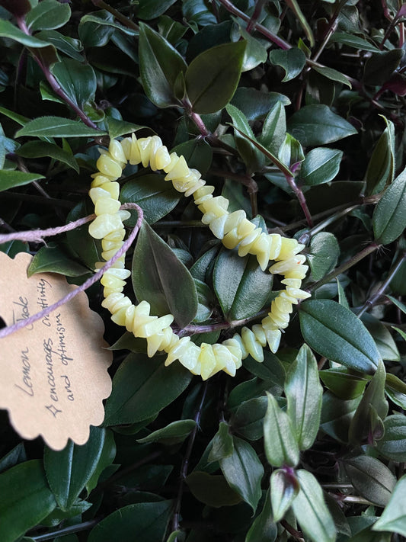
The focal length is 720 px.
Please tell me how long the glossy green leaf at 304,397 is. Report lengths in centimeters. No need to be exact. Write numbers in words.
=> Three centimetres
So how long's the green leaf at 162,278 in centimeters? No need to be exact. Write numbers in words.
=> Three centimetres
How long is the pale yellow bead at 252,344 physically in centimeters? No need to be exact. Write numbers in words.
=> One centimetre
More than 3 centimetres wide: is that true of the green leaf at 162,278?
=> No
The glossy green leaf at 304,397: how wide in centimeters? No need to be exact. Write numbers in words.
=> One centimetre
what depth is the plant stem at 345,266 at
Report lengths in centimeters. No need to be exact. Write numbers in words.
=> Twenty-two centimetres
